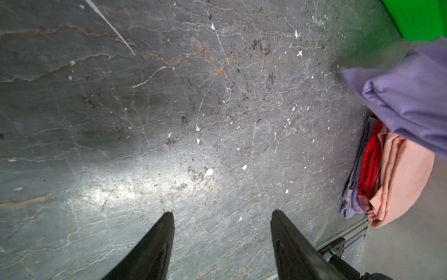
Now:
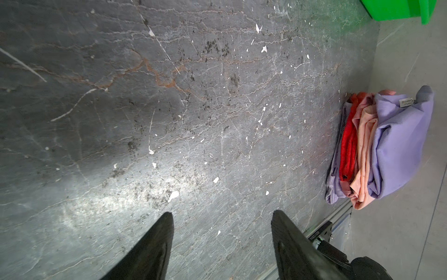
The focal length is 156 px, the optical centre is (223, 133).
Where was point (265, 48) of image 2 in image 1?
[300, 53]
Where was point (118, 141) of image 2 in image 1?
[175, 114]
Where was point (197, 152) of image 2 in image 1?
[233, 137]
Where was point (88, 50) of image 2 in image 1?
[166, 34]
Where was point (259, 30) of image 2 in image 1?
[297, 35]
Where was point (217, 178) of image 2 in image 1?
[246, 165]
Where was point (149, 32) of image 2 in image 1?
[211, 26]
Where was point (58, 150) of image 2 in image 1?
[132, 112]
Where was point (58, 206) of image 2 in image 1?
[124, 159]
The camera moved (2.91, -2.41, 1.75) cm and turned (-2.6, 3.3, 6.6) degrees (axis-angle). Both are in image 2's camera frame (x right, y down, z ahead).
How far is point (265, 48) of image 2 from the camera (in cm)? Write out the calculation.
Match in image 1: (300, 53)
Lens distortion: small, but non-square pixels can throw off triangulation
Depth ≈ 20.6 cm
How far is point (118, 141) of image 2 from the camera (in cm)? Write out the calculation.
Match in image 1: (175, 114)
Lens distortion: small
Without the rotation = (175, 114) rotated by (2.6, -3.3, -6.6) degrees = (162, 113)
Parallax in x = 162 - 118 = 44 px
Pixels from centre = 162 - 223 = -61 px
Depth = (focal length · move right - pixels from centre · move ahead) / parallax = (156 · 2.91 - (-61) · 1.75) / 44 = (453.96 - (-106.75)) / 44 = 560.71 / 44 = 12.7 cm
